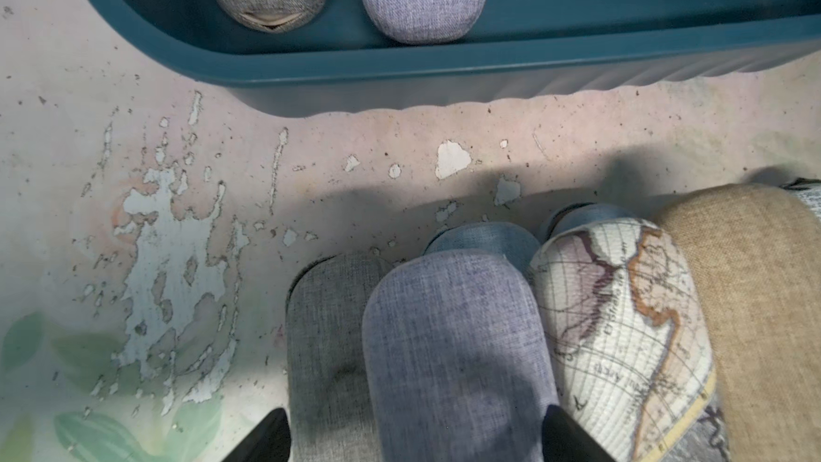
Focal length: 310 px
Question: tool tip to the grey case near (x=331, y=345), distance please
(in centimeters) Tell me briefly.
Answer: About 5.2 centimeters.

Question: What advance is still needed to bring the fingertips level with the lilac case near (x=457, y=345) (centimeters)? Tell me briefly.
Answer: Something like 0.7 centimeters.

Question: Quick one: lateral offset from the jaws to the lilac case near (x=457, y=345) (centimeters)? Tell me briefly.
Answer: For the lilac case near (x=457, y=345): 1.2 centimeters to the right.

Question: vertical offset, wrist-cam image, gripper line to the lilac case near (x=457, y=345)
(in centimeters) Tell me briefly.
Answer: 1.7 centimeters up in the tool frame.

